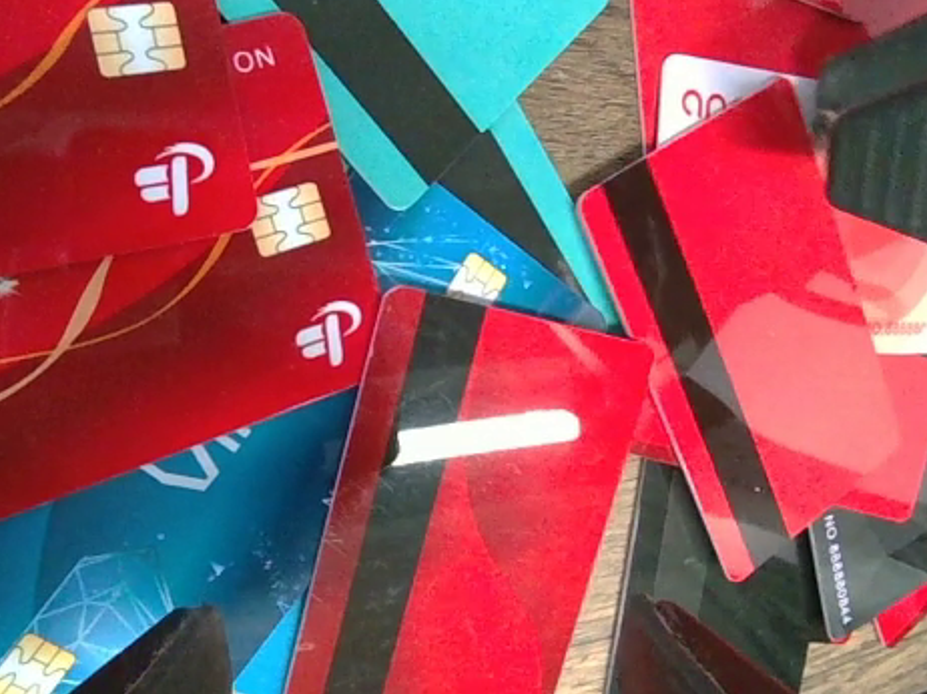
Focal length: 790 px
Q1. The reddish card located at (715, 235) is the destination. Which way should the red VIP card located at (490, 426) be pushed: left or right?
A1. right

Q2. In the image, to move the reddish card located at (715, 235) to the red VIP card located at (490, 426), is the direction down or up?
A2. down

